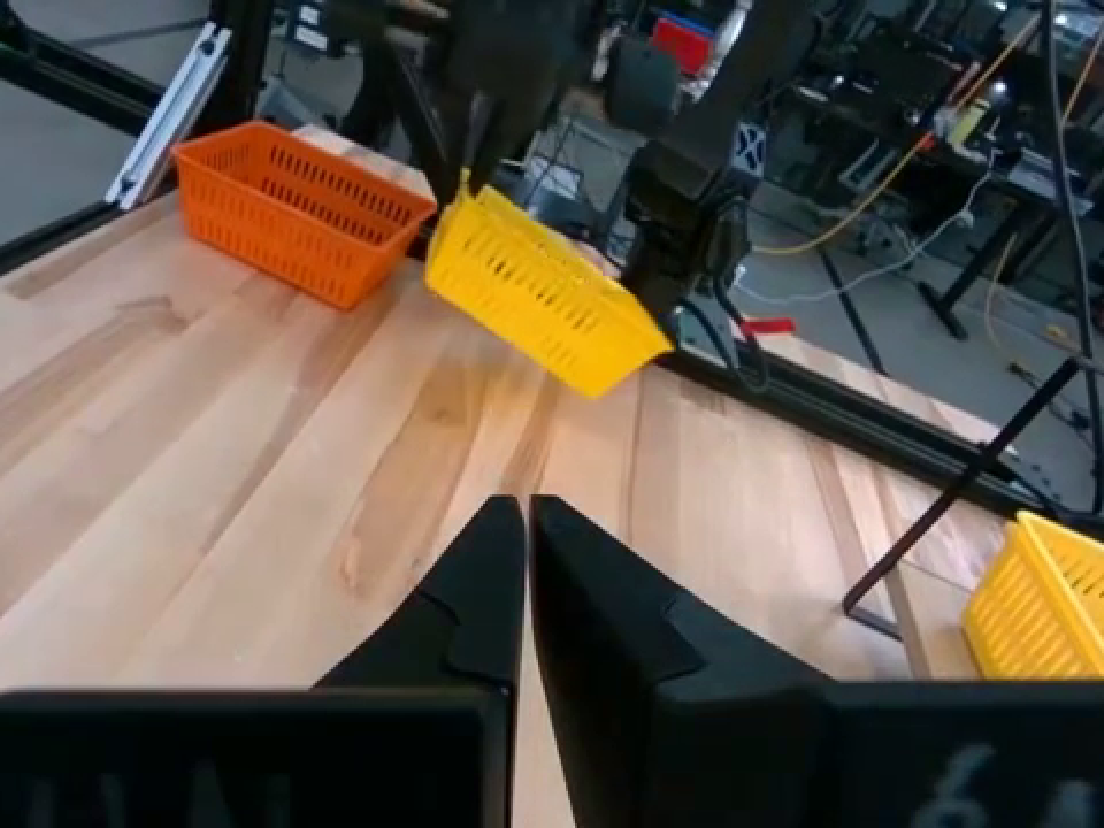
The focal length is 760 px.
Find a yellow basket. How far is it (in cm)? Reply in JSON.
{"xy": [511, 274], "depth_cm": 43.6}
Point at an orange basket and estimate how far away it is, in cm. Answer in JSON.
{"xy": [302, 215], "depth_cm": 46.1}
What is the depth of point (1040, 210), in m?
3.510
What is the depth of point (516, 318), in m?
0.449
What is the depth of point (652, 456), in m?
0.482
